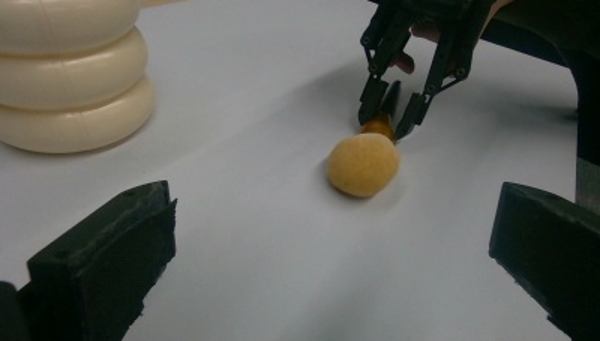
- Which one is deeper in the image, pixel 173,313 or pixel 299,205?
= pixel 299,205
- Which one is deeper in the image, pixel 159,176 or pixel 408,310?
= pixel 159,176
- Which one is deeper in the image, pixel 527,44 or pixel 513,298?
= pixel 527,44
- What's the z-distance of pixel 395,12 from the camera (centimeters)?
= 25.1
